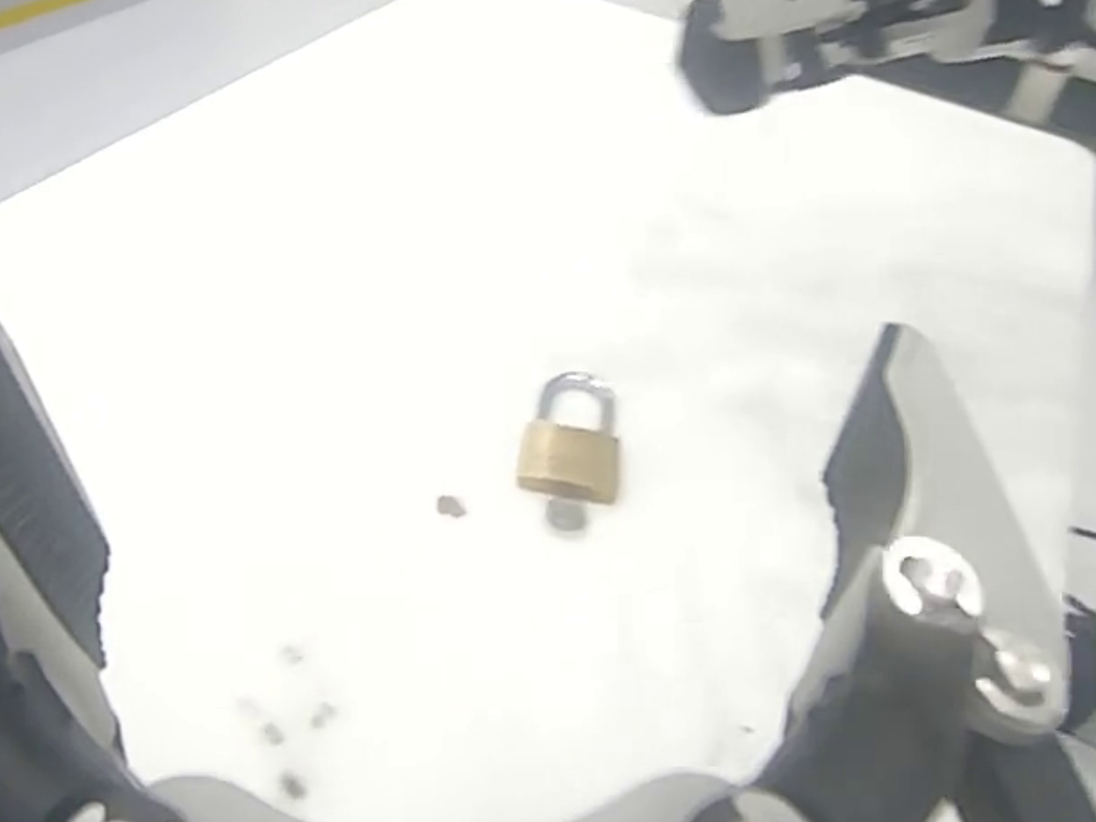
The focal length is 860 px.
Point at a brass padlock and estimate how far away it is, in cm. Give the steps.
Location: (558, 458)
Endpoints: (526, 429), (618, 441)
Size in pixels = sqrt((618 - 526)^2 + (441 - 429)^2) = 93 px
True size ≈ 4.3 cm
Depth = focal length * true size / size in pixels = 860 * 4.3 / 93 = 39.8 cm
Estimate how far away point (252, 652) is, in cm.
31.6
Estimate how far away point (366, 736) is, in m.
0.29
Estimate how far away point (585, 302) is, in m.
0.49
